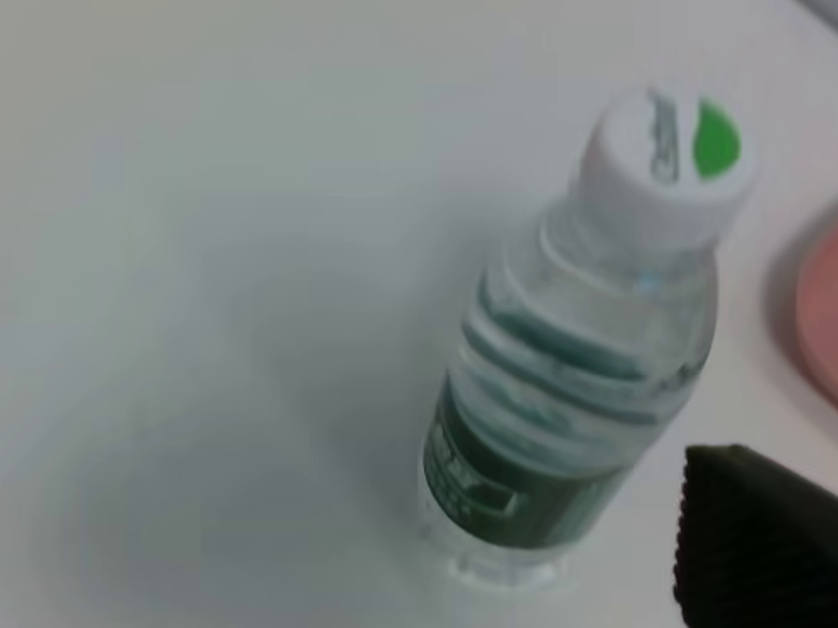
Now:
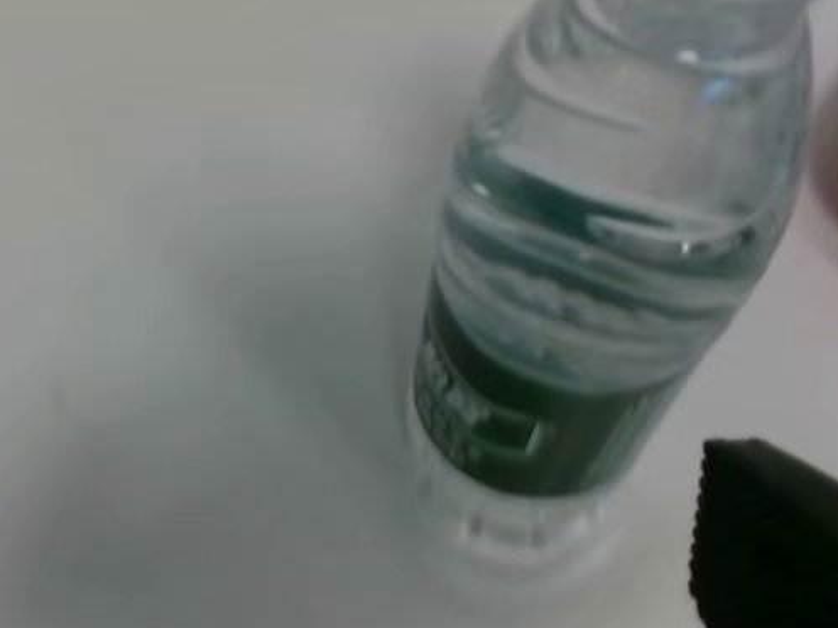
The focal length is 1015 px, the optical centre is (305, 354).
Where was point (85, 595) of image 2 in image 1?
[154, 591]
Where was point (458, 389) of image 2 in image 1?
[457, 462]
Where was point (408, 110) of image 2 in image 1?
[437, 216]
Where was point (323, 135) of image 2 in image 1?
[366, 232]
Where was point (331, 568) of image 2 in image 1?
[347, 587]
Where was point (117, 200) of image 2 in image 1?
[195, 272]
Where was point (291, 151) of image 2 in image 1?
[339, 242]
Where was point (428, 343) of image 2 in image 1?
[438, 425]
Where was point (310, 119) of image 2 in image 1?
[356, 216]
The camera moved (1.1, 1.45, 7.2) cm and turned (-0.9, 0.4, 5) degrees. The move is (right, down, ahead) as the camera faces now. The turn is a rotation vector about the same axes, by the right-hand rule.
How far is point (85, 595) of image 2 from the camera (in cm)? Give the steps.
In image 1: (154, 591)
Lens distortion: small
Without the rotation = (154, 591) rotated by (0.9, -0.4, -5) degrees = (168, 587)
Disparity in x = 168 − 85 = 83 px
Pixels from centre = 168 − 305 = -137 px
Depth = (focal length × move right − pixels from centre × move ahead) ÷ disparity = (1015 × 1.1 − (-137) × 7.2) ÷ 83 = (1116.5 − (-986.4)) ÷ 83 = 2102.9 ÷ 83 = 25.3 cm
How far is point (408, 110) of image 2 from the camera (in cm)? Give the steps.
In image 1: (437, 216)
Lens distortion: small
Without the rotation = (437, 216) rotated by (0.9, -0.4, -5) degrees = (417, 189)
Disparity in y = 189 − 110 = 79 px
Pixels from centre = 189 − 354 = -165 px
Depth = (focal length × move down − pixels from centre × move ahead) ÷ disparity = (1015 × 1.45 − (-165) × 7.2) ÷ 79 = (1471.75 − (-1188)) ÷ 79 = 2659.75 ÷ 79 = 33.7 cm
